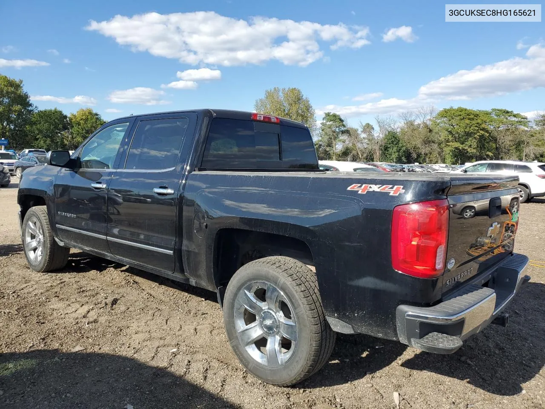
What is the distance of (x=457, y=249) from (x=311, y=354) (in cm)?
109

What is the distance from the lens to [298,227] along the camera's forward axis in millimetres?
2496

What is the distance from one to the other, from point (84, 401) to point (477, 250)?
272cm

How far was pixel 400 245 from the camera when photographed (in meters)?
2.12

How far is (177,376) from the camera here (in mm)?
2807

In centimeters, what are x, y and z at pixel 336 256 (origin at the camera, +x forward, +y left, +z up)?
(234, -38, -31)

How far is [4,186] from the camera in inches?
747

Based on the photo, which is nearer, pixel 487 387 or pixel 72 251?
pixel 487 387

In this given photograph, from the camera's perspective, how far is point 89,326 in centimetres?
360

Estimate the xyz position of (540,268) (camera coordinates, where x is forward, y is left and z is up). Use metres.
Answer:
(5.70, -3.87, -0.92)

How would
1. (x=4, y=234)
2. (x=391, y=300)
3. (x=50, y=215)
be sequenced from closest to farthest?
1. (x=391, y=300)
2. (x=50, y=215)
3. (x=4, y=234)

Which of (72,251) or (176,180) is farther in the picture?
(72,251)

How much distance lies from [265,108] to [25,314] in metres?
49.6

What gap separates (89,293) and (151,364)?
1.84m

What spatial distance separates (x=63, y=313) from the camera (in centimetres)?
386

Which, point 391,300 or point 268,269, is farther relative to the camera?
point 268,269

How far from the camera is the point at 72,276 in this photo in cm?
497

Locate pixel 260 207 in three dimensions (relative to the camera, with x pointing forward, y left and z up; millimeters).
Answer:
(2697, 80, -19)

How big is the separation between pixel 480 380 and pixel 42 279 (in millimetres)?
4758

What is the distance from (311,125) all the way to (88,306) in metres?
49.6

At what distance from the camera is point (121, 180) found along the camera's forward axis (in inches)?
147

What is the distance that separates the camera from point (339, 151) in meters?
63.8

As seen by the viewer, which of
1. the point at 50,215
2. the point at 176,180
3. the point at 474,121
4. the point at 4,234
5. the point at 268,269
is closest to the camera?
the point at 268,269
